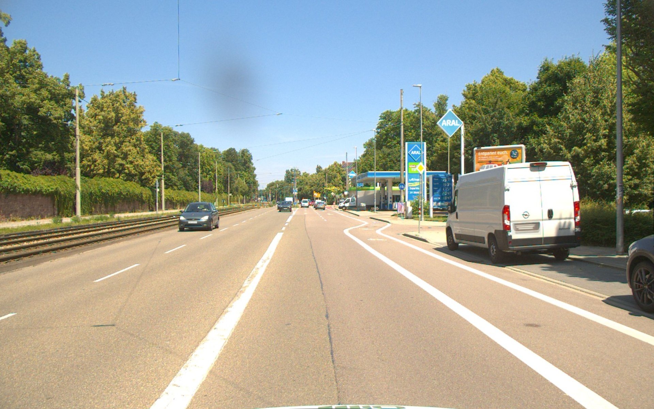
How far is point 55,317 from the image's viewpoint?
758 cm

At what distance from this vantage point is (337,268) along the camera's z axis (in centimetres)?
1240

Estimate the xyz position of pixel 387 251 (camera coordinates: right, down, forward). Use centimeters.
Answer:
(170, 148, 1706)

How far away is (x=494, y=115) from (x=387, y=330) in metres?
37.6

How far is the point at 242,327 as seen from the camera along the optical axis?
21.8ft

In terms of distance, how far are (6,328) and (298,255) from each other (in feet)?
29.6

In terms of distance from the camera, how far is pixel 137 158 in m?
69.8

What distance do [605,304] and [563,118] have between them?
2318 centimetres

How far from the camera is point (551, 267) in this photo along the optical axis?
1283 cm

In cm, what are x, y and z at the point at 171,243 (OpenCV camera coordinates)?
(-586, 147, 2003)

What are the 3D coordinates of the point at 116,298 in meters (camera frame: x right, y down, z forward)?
(-3.51, 1.50, 8.93)

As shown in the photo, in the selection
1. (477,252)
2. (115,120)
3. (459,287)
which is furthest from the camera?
(115,120)

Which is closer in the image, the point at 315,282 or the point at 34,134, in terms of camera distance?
the point at 315,282

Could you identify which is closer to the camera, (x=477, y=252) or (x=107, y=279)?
(x=107, y=279)

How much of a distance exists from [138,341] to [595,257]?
38.4ft

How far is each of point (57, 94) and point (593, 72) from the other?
130 ft

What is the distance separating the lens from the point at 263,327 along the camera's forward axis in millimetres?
6762

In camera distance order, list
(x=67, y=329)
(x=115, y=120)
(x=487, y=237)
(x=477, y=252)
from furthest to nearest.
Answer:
1. (x=115, y=120)
2. (x=477, y=252)
3. (x=487, y=237)
4. (x=67, y=329)

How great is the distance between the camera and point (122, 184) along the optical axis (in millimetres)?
60492

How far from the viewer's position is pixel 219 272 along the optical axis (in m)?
11.8

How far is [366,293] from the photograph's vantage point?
9121 millimetres

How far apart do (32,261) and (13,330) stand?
8600 millimetres

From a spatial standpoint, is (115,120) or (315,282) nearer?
(315,282)
